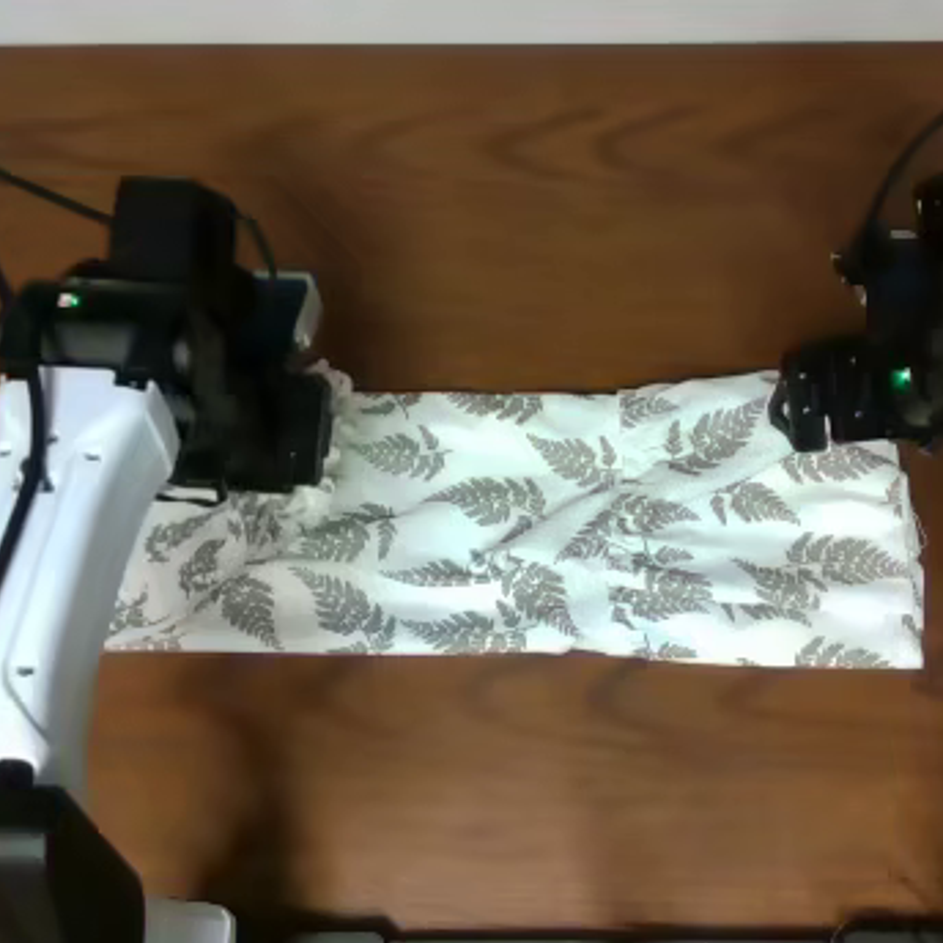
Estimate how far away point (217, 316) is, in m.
0.642
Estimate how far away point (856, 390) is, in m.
0.744
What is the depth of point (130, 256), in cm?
59.7
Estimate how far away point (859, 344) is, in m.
0.747
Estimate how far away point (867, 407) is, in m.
0.745
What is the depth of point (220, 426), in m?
0.639
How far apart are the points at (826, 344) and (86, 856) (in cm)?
50.4
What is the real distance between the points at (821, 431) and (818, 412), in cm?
1.3
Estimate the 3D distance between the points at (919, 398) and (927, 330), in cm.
3.9
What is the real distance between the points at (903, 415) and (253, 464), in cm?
37.5
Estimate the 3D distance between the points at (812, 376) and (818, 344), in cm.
2.1
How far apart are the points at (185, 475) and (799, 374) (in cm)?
36.6
